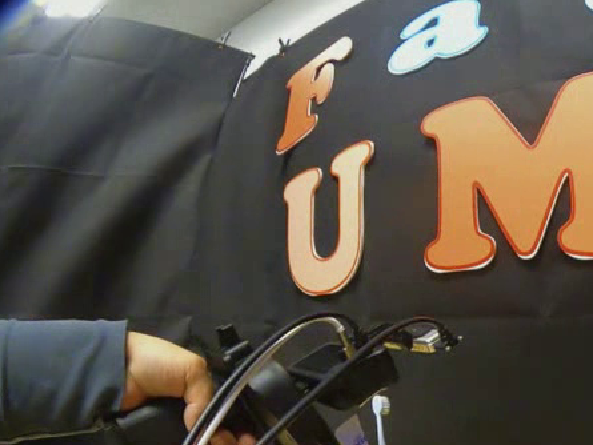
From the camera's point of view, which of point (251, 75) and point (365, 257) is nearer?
point (365, 257)

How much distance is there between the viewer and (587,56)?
0.472 meters

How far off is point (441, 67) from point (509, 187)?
12.36 inches

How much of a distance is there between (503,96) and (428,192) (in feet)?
0.664

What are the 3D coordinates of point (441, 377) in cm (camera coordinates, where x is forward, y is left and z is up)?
(56.7, -20.8, -26.0)

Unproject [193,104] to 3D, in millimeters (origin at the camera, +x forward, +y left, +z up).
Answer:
(1269, 355, 417)

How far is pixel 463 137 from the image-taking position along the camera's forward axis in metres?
0.603

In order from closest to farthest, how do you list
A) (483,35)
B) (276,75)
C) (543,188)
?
(543,188) < (483,35) < (276,75)

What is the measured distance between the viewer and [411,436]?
598mm

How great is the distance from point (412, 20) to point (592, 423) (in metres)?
0.897

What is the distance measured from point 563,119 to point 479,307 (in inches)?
12.52

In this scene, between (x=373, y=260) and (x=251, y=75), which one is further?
(x=251, y=75)

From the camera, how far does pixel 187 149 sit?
4.079 feet

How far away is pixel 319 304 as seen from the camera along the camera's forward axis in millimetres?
828

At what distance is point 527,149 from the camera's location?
510 millimetres

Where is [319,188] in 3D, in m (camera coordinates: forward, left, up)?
(0.895, -0.043, 0.078)

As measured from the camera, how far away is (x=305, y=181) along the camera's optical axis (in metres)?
0.938

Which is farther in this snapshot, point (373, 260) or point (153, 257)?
point (153, 257)

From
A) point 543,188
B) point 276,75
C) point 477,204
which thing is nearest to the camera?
point 543,188

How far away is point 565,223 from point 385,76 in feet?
1.685

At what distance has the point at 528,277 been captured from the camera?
47.9 cm

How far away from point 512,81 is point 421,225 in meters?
0.289

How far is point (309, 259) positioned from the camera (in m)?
0.875
